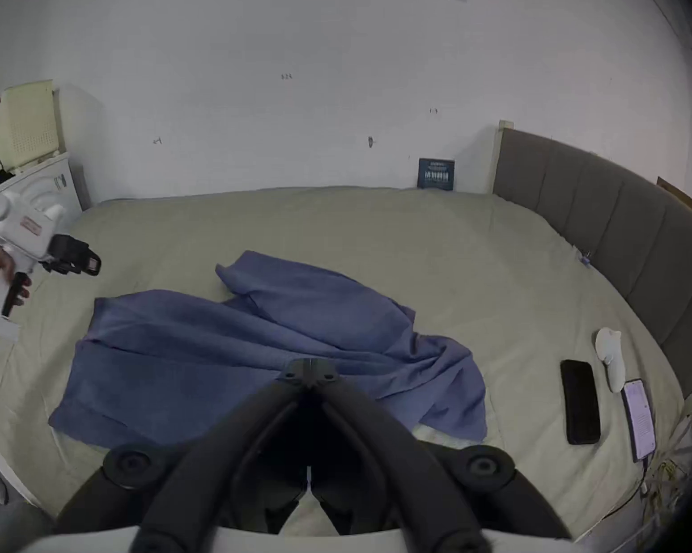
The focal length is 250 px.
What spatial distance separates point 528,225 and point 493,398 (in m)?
0.614

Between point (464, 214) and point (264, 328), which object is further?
point (464, 214)

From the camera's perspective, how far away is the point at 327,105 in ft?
2.777

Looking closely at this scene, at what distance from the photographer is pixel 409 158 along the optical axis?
1.000 meters

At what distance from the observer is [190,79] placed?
0.693m

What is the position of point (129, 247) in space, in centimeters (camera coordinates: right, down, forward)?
(-60.4, -6.7, 53.6)

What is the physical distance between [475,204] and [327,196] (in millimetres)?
551

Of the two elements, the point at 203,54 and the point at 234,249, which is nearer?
the point at 234,249

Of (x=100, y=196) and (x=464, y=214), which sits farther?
(x=100, y=196)

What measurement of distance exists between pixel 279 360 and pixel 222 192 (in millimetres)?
985

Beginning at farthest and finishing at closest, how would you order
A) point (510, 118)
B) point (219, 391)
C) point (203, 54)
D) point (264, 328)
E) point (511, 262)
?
1. point (510, 118)
2. point (203, 54)
3. point (511, 262)
4. point (264, 328)
5. point (219, 391)

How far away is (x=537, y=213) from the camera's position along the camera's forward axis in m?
0.719

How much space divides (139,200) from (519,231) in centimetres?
155.4

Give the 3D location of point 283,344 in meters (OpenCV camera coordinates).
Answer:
(-0.080, 0.091, 0.324)

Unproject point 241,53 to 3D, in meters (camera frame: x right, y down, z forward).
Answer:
(-0.385, -0.869, 0.672)

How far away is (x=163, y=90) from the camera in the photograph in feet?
2.274

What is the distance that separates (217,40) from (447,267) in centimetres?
116.0

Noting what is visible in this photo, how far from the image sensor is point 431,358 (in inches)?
11.92

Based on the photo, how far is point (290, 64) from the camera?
0.728 meters

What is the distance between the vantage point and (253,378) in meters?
0.275

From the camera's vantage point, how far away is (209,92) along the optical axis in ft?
2.445

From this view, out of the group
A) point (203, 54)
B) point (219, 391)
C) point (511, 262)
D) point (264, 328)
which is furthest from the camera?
point (203, 54)

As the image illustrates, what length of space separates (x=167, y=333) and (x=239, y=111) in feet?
3.047
